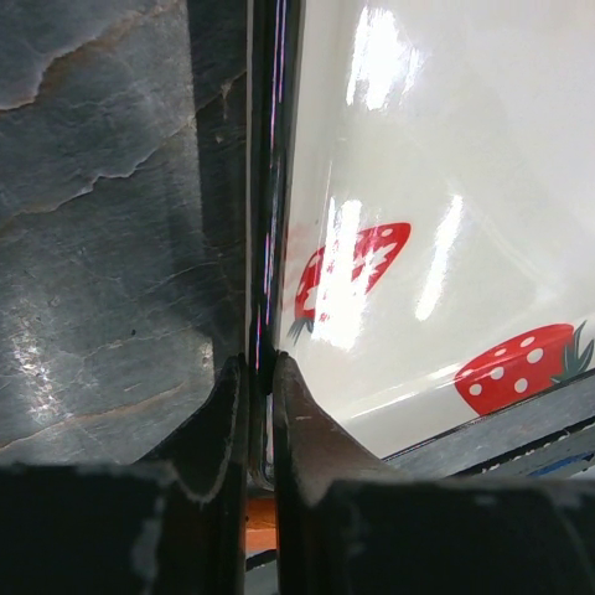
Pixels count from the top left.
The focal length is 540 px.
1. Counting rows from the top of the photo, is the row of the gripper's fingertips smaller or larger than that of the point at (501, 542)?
smaller
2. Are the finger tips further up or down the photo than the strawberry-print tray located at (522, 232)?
down
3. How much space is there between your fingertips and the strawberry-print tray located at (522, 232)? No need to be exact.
around 9 centimetres
